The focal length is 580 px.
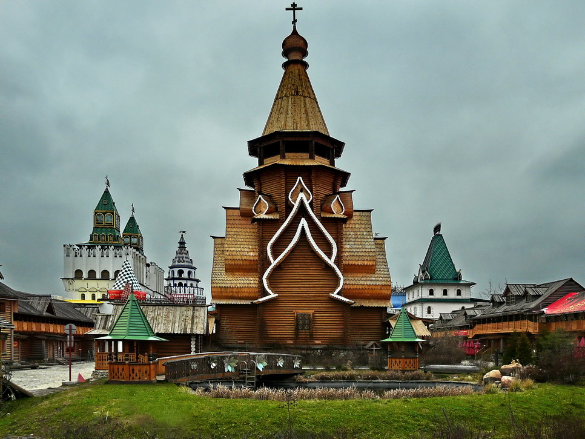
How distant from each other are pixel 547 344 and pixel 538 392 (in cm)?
929

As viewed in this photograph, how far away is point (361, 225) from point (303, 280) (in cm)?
610

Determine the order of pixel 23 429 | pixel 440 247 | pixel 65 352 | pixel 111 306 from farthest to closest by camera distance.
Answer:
1. pixel 440 247
2. pixel 111 306
3. pixel 65 352
4. pixel 23 429

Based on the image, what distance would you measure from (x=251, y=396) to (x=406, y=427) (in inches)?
187

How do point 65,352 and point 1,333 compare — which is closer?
point 1,333

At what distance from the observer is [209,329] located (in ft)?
105

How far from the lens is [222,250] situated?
35.8m

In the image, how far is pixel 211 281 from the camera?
33.6 m

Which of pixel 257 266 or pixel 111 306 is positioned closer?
pixel 257 266

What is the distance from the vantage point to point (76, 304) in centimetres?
5450

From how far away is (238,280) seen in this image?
33.8m

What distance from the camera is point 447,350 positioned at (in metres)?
37.2

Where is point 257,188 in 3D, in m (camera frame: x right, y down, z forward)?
(-2.28, -1.99, 37.06)

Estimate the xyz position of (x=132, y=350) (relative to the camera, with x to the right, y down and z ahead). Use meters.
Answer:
(-5.39, 4.42, 19.44)

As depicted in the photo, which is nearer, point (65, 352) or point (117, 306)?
point (117, 306)

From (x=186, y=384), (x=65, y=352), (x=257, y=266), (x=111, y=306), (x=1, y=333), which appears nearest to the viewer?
(x=186, y=384)

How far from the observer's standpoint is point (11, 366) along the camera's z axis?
27.8 meters

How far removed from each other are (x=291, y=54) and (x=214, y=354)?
79.9 ft

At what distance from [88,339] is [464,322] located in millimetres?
33370

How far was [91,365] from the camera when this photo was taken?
3266cm

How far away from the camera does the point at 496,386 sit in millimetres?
19422

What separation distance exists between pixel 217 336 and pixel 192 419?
65.4ft

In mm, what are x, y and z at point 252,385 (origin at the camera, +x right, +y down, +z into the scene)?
(-1526, 6288, 21812)
